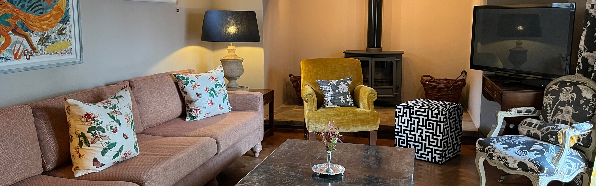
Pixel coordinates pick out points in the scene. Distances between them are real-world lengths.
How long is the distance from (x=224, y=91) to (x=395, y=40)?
8.76 ft

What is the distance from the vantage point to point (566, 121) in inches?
108

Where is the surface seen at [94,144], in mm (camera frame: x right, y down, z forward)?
(-986, 251, 2170)

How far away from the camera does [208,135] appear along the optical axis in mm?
2828

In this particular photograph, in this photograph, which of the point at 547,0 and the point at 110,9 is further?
the point at 547,0

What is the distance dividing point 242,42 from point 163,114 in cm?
134

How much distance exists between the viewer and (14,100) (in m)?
2.39

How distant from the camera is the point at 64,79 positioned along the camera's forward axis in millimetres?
2705

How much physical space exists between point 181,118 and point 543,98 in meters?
2.58

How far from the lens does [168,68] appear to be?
383 centimetres

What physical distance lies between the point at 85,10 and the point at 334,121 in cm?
194

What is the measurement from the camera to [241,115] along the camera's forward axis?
3.39 meters

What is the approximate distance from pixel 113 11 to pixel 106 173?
1.37 m

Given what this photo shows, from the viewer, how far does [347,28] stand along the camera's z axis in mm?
5480

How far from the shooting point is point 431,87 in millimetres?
4918

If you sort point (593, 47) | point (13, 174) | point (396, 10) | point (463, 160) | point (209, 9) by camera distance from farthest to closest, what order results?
point (396, 10) → point (209, 9) → point (463, 160) → point (593, 47) → point (13, 174)

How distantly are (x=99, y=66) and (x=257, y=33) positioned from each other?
1406 millimetres

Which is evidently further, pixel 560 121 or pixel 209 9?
pixel 209 9

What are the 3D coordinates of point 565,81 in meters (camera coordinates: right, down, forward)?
(1.69, -0.07, 2.84)

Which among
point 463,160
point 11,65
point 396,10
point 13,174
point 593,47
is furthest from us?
point 396,10

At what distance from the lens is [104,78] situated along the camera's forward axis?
3.05m

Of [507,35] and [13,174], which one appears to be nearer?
[13,174]

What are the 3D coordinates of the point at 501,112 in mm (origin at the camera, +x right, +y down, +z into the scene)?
(1323, 129, 2916)
